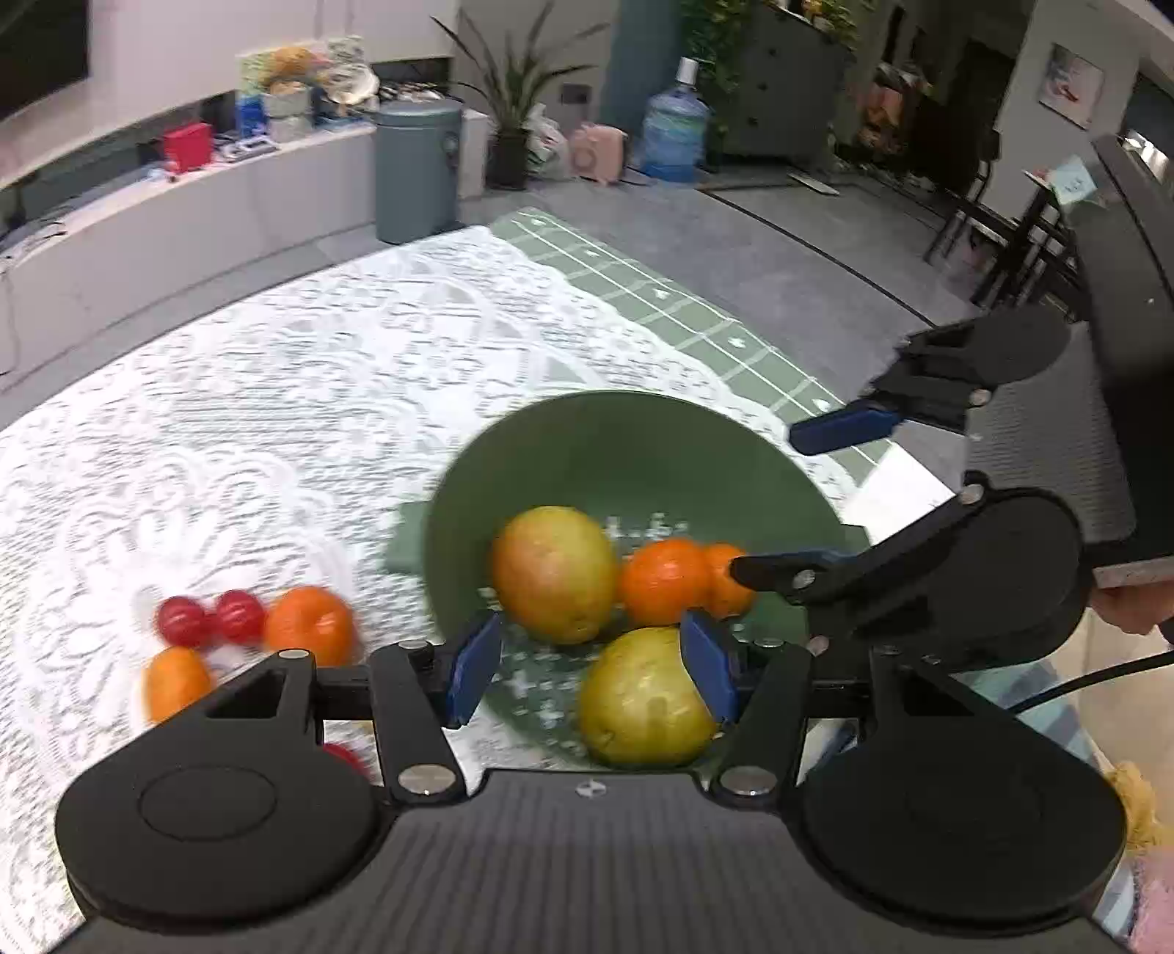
Between the brown fruit @ (552,561) and the red fruit @ (238,610), which would min() with key set to pixel x return, the brown fruit @ (552,561) or the red fruit @ (238,610)?

The red fruit.

Between the claim that the red fruit @ (238,610) is further left than the brown fruit @ (552,561) and the claim that the brown fruit @ (552,561) is further left than the red fruit @ (238,610), which is mistaken, the second claim or the first claim?

The second claim.

